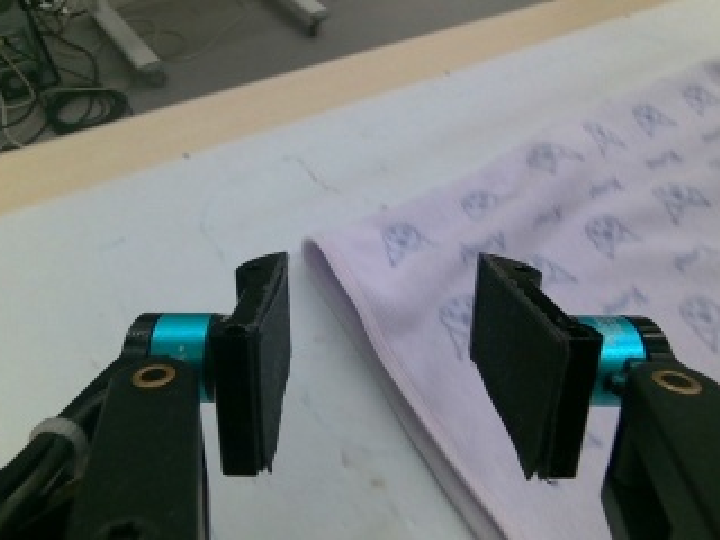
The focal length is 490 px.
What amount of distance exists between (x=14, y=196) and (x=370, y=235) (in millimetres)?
205

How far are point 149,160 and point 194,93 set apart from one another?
117.3 cm

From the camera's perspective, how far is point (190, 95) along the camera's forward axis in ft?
4.35

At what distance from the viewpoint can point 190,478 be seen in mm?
52

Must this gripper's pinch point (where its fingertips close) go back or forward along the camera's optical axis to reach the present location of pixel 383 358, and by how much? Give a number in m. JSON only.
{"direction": "forward", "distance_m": 0.105}

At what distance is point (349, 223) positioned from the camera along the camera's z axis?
26.5cm

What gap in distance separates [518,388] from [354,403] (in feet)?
0.41

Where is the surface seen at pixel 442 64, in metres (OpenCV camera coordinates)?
(0.061, -0.155, 0.370)

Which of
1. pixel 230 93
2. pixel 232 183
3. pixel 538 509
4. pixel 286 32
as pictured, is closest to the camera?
pixel 538 509

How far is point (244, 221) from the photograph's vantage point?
0.26 m

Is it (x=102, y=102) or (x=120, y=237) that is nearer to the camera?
(x=120, y=237)

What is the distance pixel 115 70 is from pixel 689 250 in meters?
1.51

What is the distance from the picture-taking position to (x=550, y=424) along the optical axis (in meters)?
0.08

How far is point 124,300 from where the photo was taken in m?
0.22

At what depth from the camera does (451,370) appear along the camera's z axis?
0.715 feet

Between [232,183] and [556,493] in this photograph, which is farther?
[232,183]

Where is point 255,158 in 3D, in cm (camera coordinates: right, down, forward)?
(-6.3, -6.7, 28.9)

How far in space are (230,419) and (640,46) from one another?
0.46 metres

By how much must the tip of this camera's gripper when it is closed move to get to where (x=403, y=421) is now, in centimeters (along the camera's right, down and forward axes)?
(1.4, 5.5, 8.8)

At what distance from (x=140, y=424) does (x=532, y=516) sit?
0.566ft

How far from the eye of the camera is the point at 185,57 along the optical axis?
56.29 inches

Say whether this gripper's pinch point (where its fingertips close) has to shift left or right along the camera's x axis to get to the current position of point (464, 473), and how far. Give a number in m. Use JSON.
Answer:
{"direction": "right", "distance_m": 0.037}

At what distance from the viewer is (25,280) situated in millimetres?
226

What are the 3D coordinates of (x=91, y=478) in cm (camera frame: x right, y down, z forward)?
(-2.9, 2.2, 5.1)

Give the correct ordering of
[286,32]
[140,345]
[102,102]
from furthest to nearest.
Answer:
[286,32] → [102,102] → [140,345]

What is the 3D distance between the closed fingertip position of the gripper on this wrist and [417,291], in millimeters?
130
